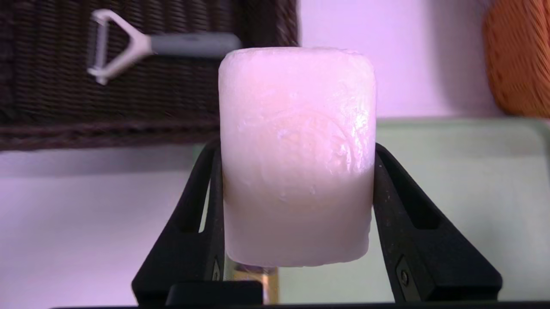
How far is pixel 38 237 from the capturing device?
259 mm

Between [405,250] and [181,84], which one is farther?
[181,84]

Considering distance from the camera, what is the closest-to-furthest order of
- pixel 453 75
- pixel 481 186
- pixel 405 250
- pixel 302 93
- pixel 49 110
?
pixel 405 250, pixel 302 93, pixel 49 110, pixel 481 186, pixel 453 75

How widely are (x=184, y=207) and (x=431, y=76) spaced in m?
0.324

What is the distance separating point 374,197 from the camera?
0.120 metres

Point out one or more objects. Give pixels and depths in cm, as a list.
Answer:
- dark basket (55,98): 27.0 cm
- white soap-like bar (296,155): 11.1 cm
- peeler (142,43): 26.3 cm

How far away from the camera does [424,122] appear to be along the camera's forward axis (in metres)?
0.298

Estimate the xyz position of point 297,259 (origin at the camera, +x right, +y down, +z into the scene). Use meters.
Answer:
(0.010, 0.044, 0.119)

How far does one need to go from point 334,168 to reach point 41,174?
297 millimetres

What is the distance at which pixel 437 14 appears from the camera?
32.4cm

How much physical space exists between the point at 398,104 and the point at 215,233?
281 millimetres

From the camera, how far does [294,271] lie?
26.8cm

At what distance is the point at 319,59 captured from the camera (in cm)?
11.0

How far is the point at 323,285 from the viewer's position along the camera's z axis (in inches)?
10.51

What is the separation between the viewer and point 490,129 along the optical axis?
0.986ft

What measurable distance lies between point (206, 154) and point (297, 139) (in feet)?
0.132

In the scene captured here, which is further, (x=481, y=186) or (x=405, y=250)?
(x=481, y=186)

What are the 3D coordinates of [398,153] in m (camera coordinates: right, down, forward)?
(0.131, -0.003, 0.292)
